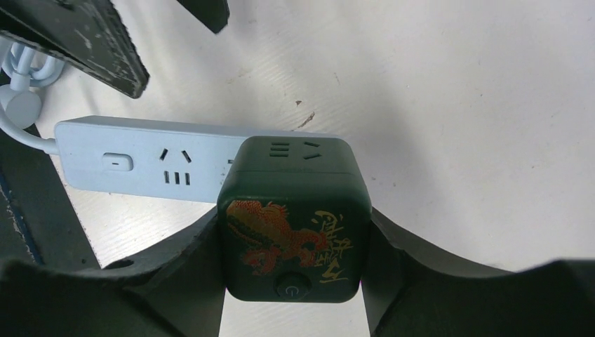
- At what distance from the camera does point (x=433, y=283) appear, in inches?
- Maybe 2.5 in.
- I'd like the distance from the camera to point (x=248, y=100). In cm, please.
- About 24.9 cm from the camera.
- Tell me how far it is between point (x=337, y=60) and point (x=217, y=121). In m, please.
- Close to 0.111 m.
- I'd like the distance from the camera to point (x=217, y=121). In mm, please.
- Close to 254 mm.
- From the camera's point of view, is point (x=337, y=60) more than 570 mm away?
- No.
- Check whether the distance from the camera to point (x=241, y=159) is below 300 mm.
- Yes.
